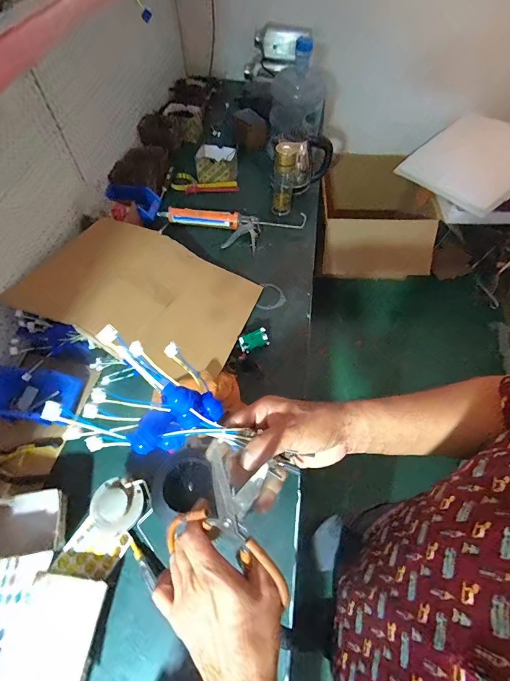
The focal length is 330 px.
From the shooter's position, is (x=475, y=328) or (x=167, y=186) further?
(x=475, y=328)

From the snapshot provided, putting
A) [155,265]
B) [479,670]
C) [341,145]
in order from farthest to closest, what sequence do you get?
[341,145]
[155,265]
[479,670]

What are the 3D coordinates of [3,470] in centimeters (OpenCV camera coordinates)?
(-55.2, 28.6, 71.9)

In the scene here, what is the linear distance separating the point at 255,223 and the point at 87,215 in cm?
54.6

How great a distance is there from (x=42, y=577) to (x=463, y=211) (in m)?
2.067

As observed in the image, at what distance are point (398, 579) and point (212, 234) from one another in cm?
110.5

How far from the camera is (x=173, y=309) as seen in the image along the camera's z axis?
0.889 m

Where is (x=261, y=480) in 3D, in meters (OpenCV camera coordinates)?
(0.005, 0.117, 0.275)

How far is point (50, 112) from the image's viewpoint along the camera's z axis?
2.862ft

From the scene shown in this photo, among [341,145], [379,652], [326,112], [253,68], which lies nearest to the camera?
[379,652]

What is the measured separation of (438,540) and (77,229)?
1.150m

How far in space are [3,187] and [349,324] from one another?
1.619 metres

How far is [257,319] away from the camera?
964mm

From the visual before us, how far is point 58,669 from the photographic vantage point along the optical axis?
620 mm

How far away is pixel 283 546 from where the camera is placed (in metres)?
0.662

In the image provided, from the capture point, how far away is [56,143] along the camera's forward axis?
0.905 m

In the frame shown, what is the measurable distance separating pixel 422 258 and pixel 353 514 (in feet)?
4.469

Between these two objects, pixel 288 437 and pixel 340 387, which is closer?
pixel 288 437

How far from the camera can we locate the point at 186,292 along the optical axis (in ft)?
3.066

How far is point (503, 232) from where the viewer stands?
1.741 m

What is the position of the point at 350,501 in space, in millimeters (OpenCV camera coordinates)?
(400, 672, 1364)

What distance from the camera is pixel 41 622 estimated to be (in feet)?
2.092
